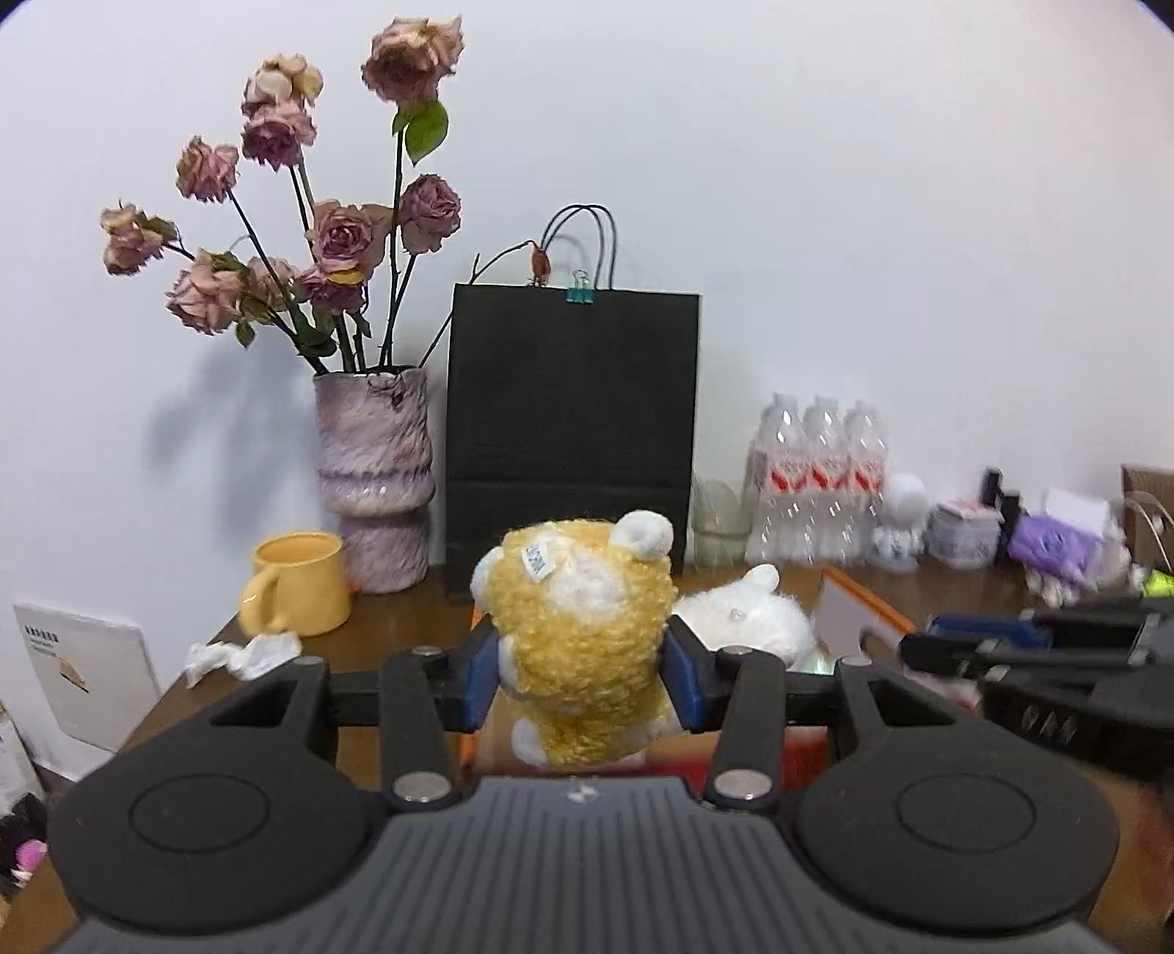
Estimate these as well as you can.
How much jaw opening does the plush toy at column 577, row 597 require? Measure in centimeters. -> About 4.0 centimeters
Need depth of the plush toy at column 577, row 597 from the camera. Measure in centimeters. -> About 12.7 centimeters
